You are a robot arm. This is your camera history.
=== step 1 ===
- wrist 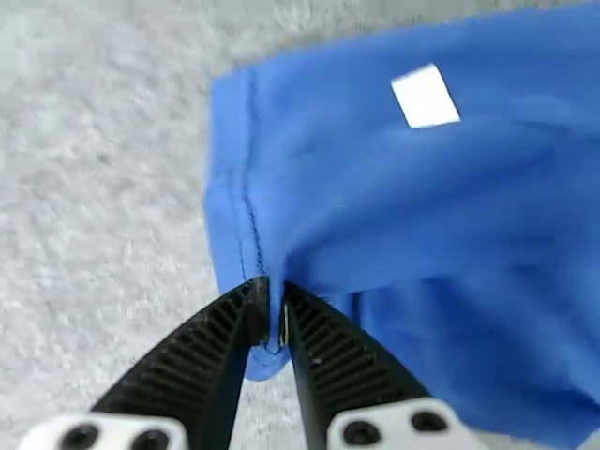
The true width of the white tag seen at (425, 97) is 0.7 in.
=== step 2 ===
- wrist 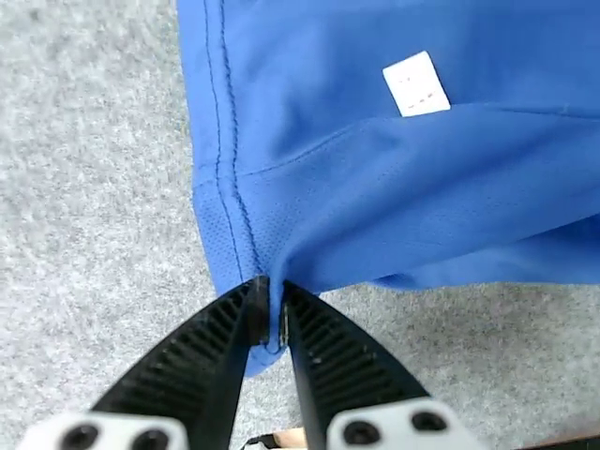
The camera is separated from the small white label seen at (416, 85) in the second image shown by 6.3 in.
